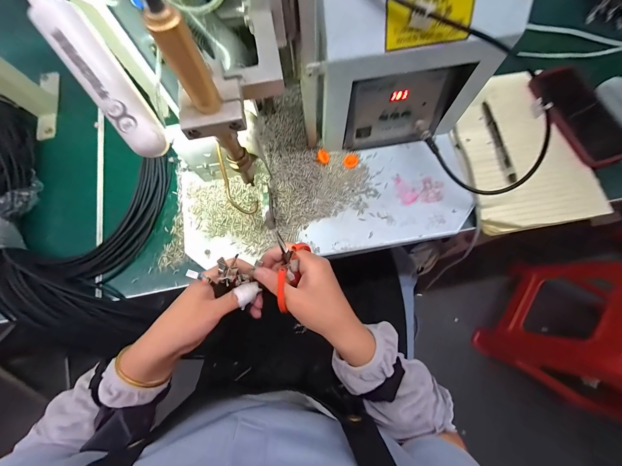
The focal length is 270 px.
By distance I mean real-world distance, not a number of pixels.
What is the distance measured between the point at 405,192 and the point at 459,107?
12.2 centimetres

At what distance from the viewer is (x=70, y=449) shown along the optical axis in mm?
256

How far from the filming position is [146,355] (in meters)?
0.262

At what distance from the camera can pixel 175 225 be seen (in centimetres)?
37.9

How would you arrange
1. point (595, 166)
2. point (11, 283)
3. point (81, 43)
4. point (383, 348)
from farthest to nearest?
1. point (595, 166)
2. point (11, 283)
3. point (383, 348)
4. point (81, 43)

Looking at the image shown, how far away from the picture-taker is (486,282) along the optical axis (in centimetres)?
106.6

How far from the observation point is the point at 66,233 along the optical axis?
0.458 metres

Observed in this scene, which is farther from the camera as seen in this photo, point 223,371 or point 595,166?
point 223,371

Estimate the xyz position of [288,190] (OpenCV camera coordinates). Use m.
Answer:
(-0.031, -0.057, 0.365)

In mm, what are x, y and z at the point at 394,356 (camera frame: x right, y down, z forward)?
(90, 133, 290)

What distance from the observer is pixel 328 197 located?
0.373 meters

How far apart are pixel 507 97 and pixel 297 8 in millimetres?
363

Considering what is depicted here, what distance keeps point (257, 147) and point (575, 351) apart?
1.084 meters

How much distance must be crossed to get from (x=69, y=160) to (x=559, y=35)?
33.09 inches

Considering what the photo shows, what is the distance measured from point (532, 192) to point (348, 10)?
1.122 feet

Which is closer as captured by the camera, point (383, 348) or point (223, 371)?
point (383, 348)

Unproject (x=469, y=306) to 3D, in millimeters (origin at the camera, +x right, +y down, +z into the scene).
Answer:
(646, 299, 1092)

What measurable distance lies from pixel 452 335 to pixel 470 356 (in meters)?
0.107

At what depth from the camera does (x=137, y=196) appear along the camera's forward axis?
14.81 inches

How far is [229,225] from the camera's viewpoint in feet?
1.202

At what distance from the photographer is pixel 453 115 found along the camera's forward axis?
0.357 m

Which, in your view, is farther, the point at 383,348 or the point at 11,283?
the point at 11,283

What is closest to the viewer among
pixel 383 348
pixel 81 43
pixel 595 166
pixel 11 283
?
pixel 81 43
